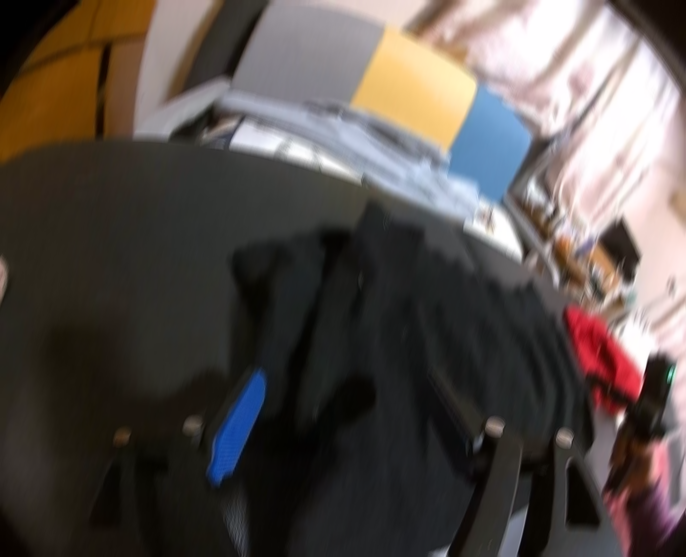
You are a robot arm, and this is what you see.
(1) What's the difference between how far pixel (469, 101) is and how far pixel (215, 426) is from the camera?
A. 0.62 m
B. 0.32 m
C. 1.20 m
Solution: A. 0.62 m
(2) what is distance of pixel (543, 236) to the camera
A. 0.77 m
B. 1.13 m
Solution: B. 1.13 m
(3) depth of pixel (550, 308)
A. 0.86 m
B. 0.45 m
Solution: B. 0.45 m
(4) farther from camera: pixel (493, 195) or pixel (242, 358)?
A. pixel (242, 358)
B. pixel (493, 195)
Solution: B. pixel (493, 195)
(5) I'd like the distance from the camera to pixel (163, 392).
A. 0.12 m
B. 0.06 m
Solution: A. 0.12 m
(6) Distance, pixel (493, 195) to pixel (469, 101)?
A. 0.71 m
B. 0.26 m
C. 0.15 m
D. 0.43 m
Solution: D. 0.43 m
